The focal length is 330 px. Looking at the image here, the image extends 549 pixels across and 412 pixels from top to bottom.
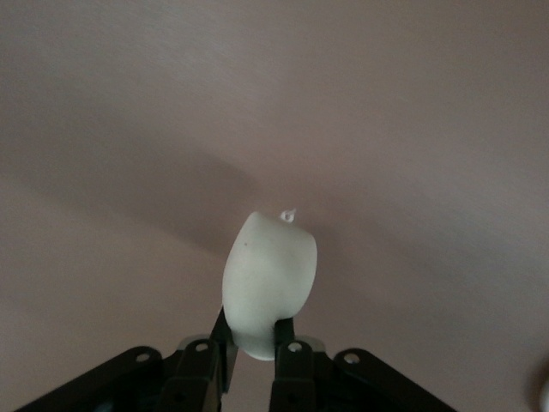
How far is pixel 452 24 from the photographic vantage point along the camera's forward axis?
18.7 centimetres

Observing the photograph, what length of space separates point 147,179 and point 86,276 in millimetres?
88

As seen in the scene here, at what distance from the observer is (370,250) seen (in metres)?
0.221

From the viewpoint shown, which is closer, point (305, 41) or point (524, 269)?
point (305, 41)

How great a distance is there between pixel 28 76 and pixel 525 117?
30.5cm

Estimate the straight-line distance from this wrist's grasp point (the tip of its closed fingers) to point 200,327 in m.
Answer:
0.094

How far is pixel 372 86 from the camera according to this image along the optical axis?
197mm

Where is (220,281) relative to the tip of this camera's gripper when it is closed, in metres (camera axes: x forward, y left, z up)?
(0.068, 0.030, 0.012)

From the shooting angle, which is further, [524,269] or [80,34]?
[524,269]

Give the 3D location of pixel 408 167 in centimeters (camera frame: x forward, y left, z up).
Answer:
(20.7, -8.2, 2.6)

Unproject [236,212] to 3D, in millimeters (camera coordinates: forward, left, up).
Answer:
(219, 27, -2)

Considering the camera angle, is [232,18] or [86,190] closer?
[232,18]

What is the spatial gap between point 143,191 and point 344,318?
16.3cm

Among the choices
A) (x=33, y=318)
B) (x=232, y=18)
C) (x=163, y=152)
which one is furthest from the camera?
(x=33, y=318)

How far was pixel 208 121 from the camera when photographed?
0.678ft

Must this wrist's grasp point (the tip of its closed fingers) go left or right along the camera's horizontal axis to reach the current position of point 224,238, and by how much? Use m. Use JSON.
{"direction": "left", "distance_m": 0.025}

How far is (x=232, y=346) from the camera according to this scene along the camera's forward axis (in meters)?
0.143

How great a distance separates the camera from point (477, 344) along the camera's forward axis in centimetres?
23.4

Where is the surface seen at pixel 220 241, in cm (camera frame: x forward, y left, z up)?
(22.5, 3.8, -2.2)

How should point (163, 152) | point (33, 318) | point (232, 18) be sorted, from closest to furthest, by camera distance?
1. point (232, 18)
2. point (163, 152)
3. point (33, 318)

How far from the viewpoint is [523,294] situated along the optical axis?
0.734ft

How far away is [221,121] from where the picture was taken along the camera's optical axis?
20.6 centimetres

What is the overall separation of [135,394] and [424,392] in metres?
0.087

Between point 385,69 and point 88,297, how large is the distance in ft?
0.832

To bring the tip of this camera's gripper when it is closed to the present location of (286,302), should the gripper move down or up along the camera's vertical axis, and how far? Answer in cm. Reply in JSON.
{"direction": "up", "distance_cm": 2.4}

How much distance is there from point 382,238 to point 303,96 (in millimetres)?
104

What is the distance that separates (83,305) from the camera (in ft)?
0.798
